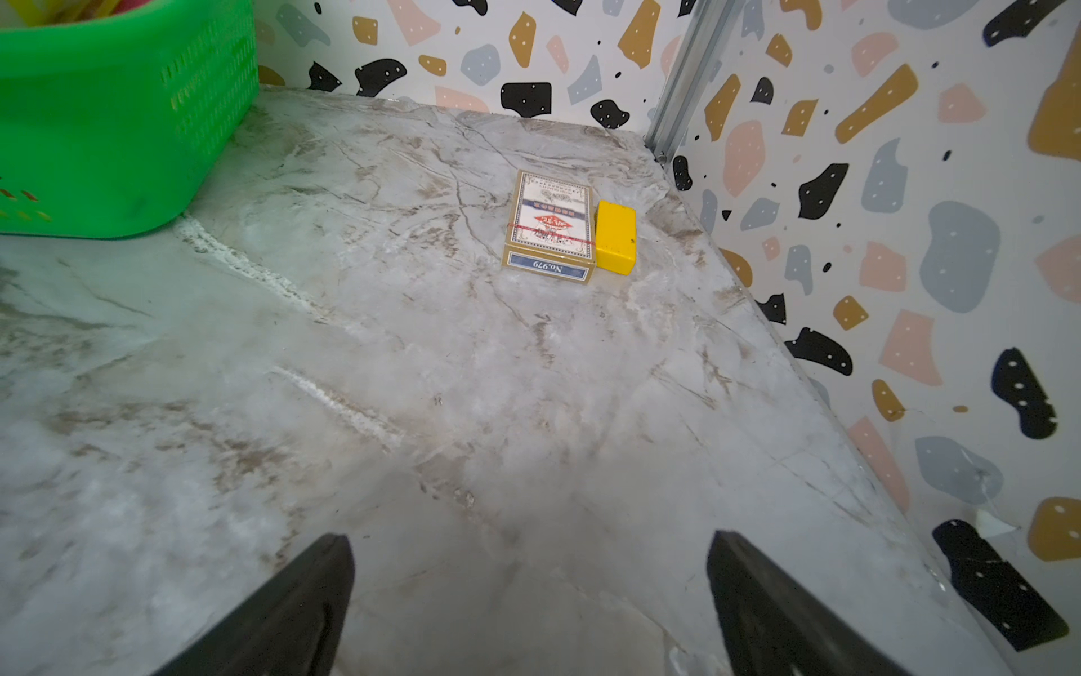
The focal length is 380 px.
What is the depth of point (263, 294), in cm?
19.8
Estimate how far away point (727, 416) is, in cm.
21.3
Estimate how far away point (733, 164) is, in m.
0.38
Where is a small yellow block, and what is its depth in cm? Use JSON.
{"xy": [617, 228], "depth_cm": 27.5}
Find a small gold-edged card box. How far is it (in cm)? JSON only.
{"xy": [549, 228], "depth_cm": 25.1}
